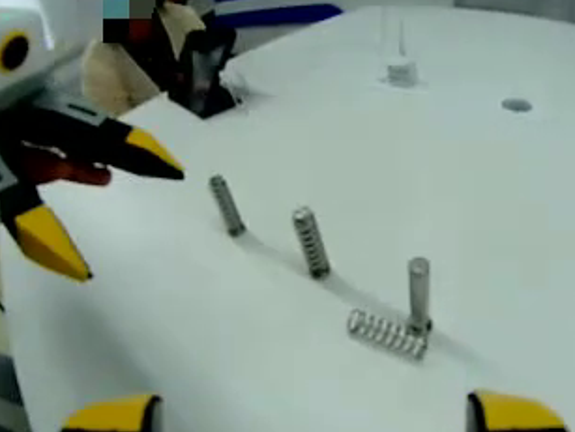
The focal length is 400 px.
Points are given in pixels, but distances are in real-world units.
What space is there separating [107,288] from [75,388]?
10.5 centimetres

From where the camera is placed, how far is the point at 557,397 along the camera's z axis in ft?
0.53

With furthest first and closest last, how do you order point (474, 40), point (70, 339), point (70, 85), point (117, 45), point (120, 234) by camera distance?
point (70, 85) > point (117, 45) > point (474, 40) > point (120, 234) > point (70, 339)

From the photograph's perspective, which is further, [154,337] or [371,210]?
[371,210]

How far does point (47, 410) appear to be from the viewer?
0.767 ft

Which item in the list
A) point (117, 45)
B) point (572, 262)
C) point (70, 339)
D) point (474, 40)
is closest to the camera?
point (572, 262)

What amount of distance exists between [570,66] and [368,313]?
55.6 cm

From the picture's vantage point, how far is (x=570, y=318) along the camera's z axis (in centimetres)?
19.3

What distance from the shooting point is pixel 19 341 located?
0.986 ft

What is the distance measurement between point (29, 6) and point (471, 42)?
451.4 centimetres

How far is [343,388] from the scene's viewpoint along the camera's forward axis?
0.684 feet

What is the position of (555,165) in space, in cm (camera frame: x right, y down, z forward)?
(25.3, -4.8, 30.9)

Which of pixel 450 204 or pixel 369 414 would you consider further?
pixel 450 204

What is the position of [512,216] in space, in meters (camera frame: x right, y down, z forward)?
(0.178, 0.000, 0.277)

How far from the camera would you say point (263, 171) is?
423 mm

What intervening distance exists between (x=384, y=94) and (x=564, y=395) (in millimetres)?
444

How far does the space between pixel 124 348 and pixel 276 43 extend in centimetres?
83.3

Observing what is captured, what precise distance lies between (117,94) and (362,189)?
0.83m

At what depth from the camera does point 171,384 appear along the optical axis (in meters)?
0.24

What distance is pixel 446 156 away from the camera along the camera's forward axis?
1.185 feet

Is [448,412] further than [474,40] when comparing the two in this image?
No

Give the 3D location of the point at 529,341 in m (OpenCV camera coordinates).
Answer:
(0.142, 0.075, 0.193)

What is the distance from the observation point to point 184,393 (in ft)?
0.75
